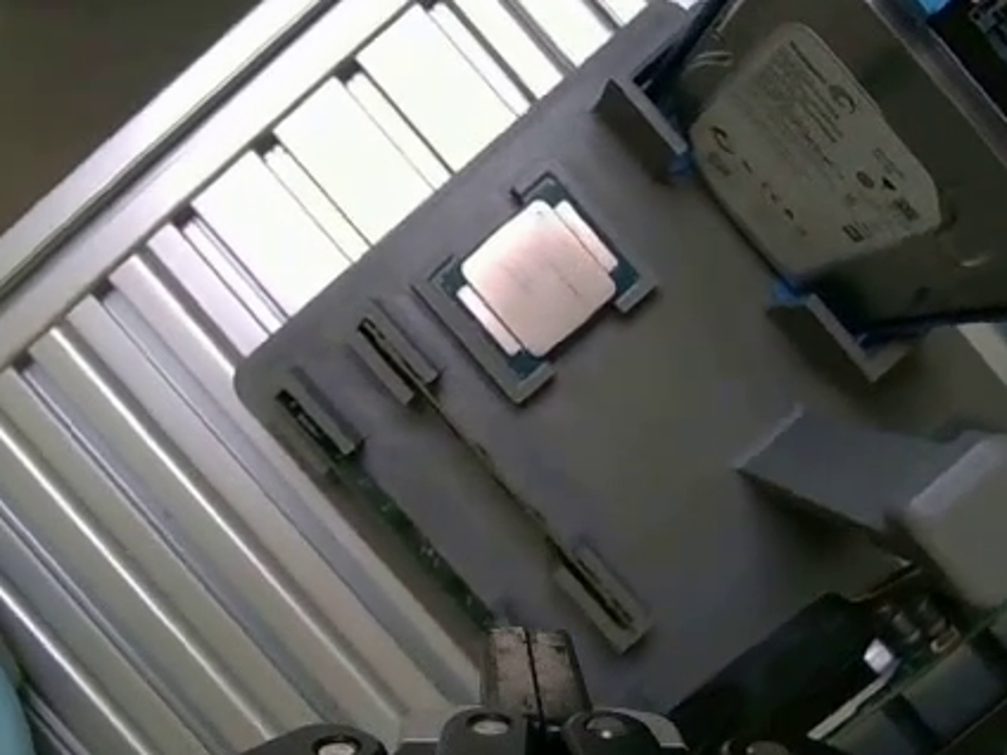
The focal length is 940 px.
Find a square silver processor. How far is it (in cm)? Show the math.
Position in the image: (537, 278)
Edges: (483, 326), (593, 231)
Span in pixels = sqrt((593 - 483)**2 + (326 - 231)**2) = 145 px
Physical span ~ 4.9 cm
Distance from the camera = focal length * physical span / span in pixels = 940 * 4.9 / 145 = 31.8 cm
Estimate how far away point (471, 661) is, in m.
0.341
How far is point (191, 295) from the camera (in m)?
0.341
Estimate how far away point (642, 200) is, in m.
0.328
